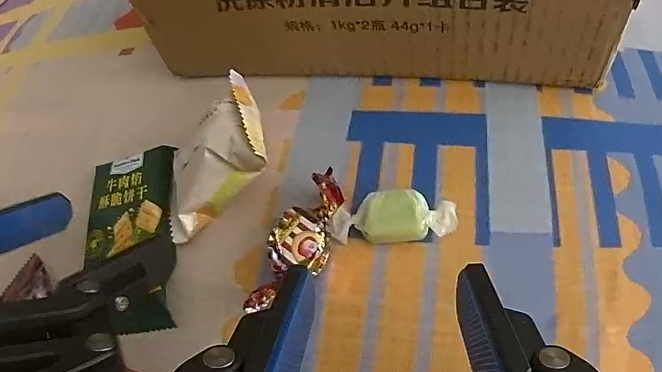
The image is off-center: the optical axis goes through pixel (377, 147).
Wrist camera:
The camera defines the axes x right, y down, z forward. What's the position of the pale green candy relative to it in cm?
(0.1, 2.1, 16.0)

